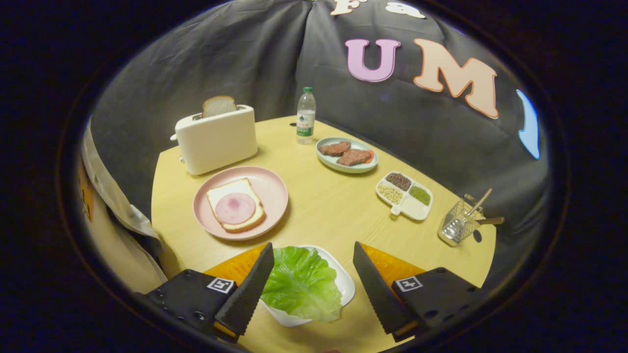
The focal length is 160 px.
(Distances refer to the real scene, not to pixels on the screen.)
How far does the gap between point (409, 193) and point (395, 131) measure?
347 millimetres

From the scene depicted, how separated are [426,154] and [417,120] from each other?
0.499ft

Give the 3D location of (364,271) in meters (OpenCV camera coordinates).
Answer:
(0.036, 0.080, 0.104)

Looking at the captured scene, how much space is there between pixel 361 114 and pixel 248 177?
0.591m

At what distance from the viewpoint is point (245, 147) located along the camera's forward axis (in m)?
0.418

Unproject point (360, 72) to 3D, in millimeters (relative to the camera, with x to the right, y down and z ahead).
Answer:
(186, -557, 525)

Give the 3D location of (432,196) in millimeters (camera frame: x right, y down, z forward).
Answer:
(327, 45, 378)

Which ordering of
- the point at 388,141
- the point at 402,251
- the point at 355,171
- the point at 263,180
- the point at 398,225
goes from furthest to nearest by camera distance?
the point at 388,141, the point at 355,171, the point at 263,180, the point at 398,225, the point at 402,251

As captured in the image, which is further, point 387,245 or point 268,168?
point 268,168

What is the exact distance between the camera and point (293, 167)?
453 millimetres

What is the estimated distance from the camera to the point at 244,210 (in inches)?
10.85

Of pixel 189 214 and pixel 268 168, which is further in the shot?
pixel 268 168

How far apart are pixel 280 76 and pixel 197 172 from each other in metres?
0.810

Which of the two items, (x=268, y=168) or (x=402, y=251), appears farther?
(x=268, y=168)

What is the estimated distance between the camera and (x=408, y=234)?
1.003ft

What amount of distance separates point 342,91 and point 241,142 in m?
0.574

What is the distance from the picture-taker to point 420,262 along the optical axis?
248 mm

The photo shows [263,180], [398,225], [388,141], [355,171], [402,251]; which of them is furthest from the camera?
[388,141]

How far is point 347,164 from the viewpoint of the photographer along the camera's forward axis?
0.459 meters

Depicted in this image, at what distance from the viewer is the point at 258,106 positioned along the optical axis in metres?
0.806

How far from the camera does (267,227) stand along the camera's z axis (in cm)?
25.5

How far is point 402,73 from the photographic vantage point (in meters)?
0.396

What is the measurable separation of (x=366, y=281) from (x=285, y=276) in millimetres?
148
